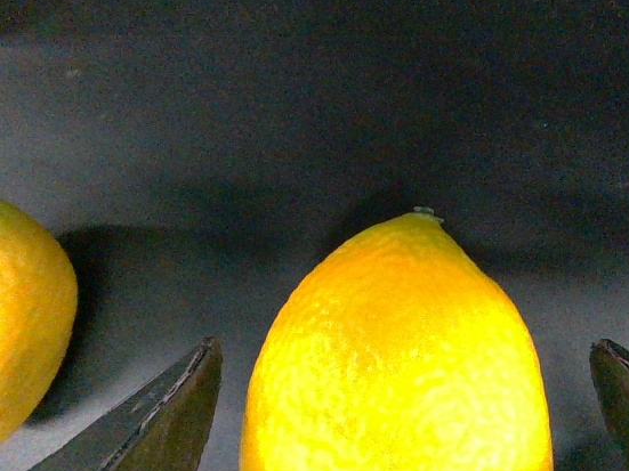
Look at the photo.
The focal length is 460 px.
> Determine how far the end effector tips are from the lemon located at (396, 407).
0.027 metres
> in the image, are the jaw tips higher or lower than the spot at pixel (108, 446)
higher
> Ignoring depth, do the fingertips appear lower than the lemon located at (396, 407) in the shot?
no
